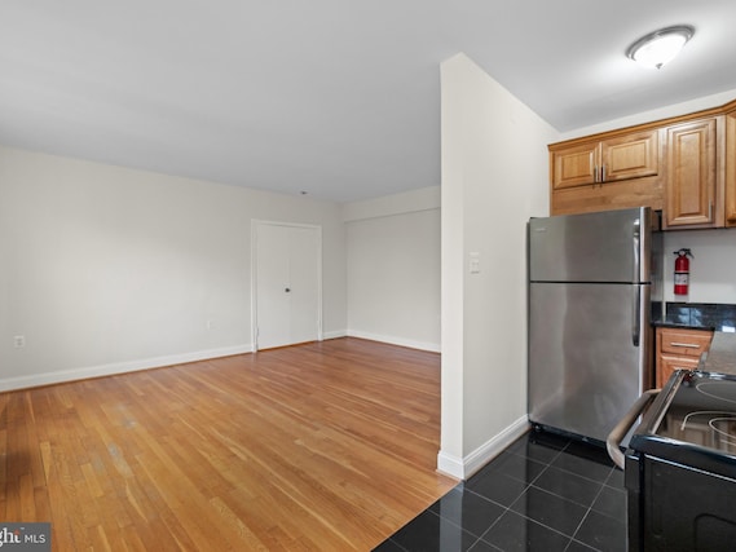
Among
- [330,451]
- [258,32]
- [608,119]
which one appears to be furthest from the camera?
[608,119]

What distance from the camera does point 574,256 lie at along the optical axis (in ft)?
8.03

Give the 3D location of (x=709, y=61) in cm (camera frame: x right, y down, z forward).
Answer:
(201, -126, 205)

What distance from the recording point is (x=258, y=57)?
2.12 m

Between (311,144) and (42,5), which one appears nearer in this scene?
(42,5)

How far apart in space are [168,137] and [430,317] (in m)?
3.96

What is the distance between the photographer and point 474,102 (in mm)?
2139

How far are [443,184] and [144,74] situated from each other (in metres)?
2.03

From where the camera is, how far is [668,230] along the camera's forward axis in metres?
2.47

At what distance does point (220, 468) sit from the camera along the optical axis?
2.20 metres

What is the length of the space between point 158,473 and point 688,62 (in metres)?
4.00

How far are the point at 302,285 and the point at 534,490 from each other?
4659 mm

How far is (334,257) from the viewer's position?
6444 mm

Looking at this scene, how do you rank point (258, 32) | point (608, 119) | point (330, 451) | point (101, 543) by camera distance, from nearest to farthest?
point (101, 543) → point (258, 32) → point (330, 451) → point (608, 119)

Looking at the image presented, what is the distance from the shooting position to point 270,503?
6.16 ft

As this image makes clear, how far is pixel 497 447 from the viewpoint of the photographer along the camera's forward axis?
2.34 meters

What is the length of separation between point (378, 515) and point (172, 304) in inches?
155

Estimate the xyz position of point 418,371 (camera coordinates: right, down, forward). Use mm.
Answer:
(614, 1157, 4273)

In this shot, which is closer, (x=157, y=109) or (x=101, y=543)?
(x=101, y=543)

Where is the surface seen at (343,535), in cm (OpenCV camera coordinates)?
(-11, 119, 163)

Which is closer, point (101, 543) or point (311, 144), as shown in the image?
point (101, 543)

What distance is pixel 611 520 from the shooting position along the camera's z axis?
1.68m

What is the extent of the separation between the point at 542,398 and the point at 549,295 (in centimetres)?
77
